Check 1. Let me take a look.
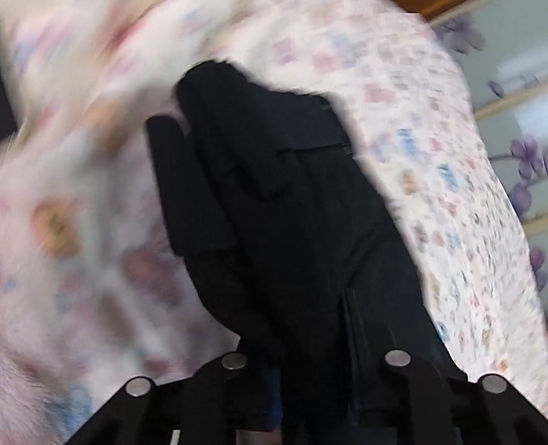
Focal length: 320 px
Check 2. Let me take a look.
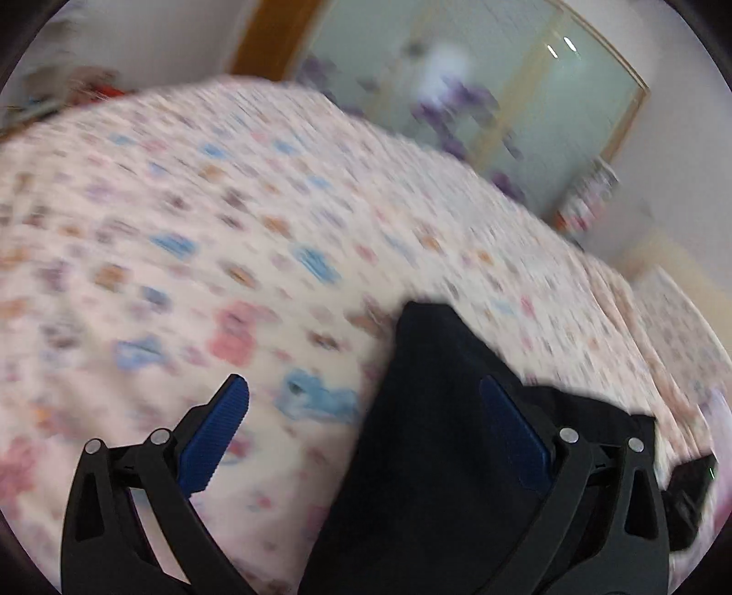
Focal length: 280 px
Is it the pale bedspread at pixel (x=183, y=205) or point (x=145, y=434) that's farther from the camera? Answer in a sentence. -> When the pale bedspread at pixel (x=183, y=205) and point (x=145, y=434) are compared by camera distance, the farther is the pale bedspread at pixel (x=183, y=205).
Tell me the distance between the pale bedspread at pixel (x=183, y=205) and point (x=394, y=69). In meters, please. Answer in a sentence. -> The segment joining the pale bedspread at pixel (x=183, y=205) and point (x=394, y=69) has a length of 1.991 m.
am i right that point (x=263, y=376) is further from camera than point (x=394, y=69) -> No.
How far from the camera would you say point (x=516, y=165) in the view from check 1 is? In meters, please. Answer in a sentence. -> Point (x=516, y=165) in the view from check 1 is at a depth of 1.584 m.
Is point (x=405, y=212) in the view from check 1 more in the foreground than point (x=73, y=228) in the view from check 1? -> No.
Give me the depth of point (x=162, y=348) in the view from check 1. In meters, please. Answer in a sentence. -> Point (x=162, y=348) in the view from check 1 is at a depth of 0.117 m.
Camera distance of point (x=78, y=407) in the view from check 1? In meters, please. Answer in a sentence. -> Relative to the camera, point (x=78, y=407) in the view from check 1 sits at a depth of 0.081 m.
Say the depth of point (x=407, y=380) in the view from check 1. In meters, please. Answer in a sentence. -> The distance from the camera to point (x=407, y=380) in the view from check 1 comes out to 0.066 m.
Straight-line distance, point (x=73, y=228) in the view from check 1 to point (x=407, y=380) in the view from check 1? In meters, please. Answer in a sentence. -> Point (x=407, y=380) in the view from check 1 lies at a distance from point (x=73, y=228) in the view from check 1 of about 0.119 m.
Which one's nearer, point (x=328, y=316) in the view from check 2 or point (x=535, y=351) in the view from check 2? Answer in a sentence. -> Of point (x=328, y=316) in the view from check 2 and point (x=535, y=351) in the view from check 2, the lower depth value goes to point (x=328, y=316) in the view from check 2.
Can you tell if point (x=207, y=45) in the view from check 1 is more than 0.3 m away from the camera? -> No.
